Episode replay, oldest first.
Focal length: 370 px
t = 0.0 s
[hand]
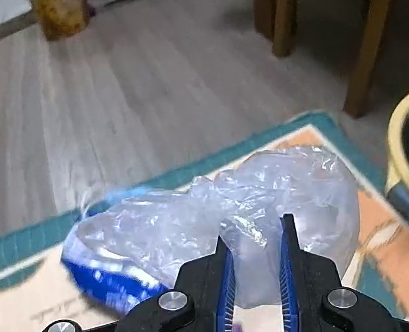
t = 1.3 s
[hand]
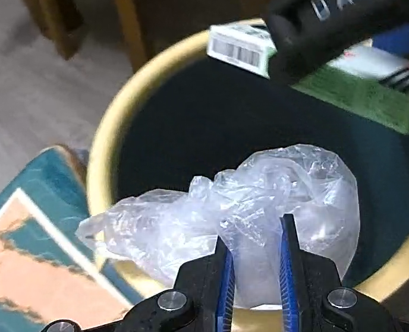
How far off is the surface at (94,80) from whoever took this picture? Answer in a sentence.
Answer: The surface at (94,80) appears at a camera distance of 0.732 m.
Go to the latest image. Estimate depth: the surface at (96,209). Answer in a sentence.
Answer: The distance from the camera to the surface at (96,209) is 0.239 m.
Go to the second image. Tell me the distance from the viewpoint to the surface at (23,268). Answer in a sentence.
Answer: The distance from the camera to the surface at (23,268) is 0.264 m.
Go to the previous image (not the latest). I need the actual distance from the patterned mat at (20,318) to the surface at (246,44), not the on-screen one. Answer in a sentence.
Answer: The patterned mat at (20,318) and the surface at (246,44) are 0.926 m apart.
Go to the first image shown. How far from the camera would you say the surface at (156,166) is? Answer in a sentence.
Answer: In camera coordinates, the surface at (156,166) has a depth of 0.754 m.
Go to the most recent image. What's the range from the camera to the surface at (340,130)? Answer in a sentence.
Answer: From where the picture was taken, the surface at (340,130) is about 0.348 m away.
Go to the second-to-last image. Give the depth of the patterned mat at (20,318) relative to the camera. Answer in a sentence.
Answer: The patterned mat at (20,318) appears at a camera distance of 0.317 m.
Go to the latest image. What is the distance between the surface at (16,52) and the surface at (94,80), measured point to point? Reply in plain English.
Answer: Straight-line distance, the surface at (16,52) to the surface at (94,80): 0.361 m.
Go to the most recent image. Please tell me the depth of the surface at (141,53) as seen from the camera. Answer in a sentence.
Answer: The image puts the surface at (141,53) at a depth of 0.581 m.
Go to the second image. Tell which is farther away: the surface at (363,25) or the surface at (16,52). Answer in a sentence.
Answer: Ranking the surface at (363,25) and the surface at (16,52) by depth, the farther comes out as the surface at (16,52).
